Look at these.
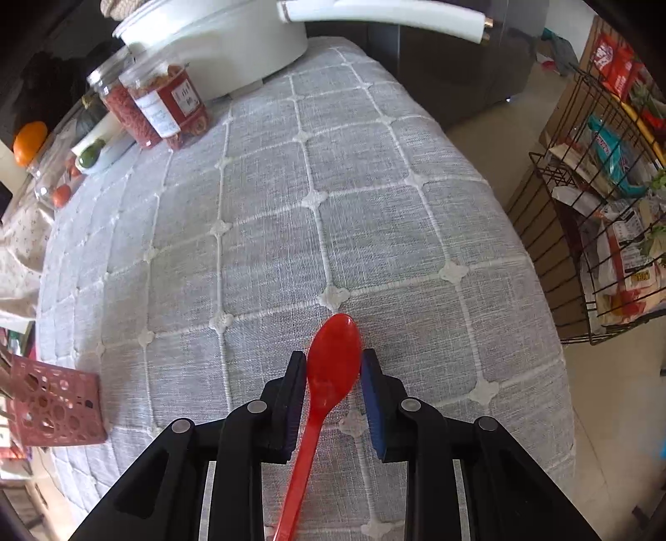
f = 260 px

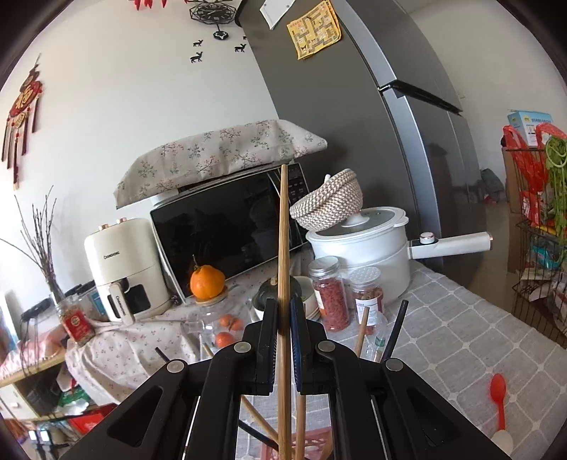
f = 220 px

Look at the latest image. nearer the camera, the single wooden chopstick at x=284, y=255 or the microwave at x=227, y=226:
single wooden chopstick
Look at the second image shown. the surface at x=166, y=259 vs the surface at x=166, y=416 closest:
surface at x=166, y=416
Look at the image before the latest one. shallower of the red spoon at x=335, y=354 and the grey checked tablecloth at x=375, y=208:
red spoon
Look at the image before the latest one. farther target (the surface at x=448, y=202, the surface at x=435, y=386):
surface at x=448, y=202
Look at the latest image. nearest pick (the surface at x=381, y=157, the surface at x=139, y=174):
surface at x=139, y=174
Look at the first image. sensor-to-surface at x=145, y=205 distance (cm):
18.9
